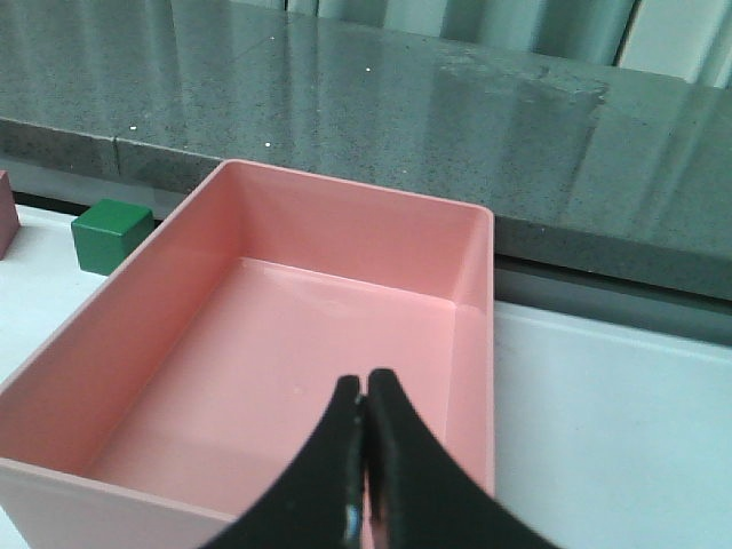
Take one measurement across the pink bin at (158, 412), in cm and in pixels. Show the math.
Physical span ~ 25.3 cm
Opposite edges: (34, 354), (491, 354)
Span in pixels = 491 - 34 = 457 px
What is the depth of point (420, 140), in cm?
61.7
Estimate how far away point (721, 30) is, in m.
0.937
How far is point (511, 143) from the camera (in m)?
0.642
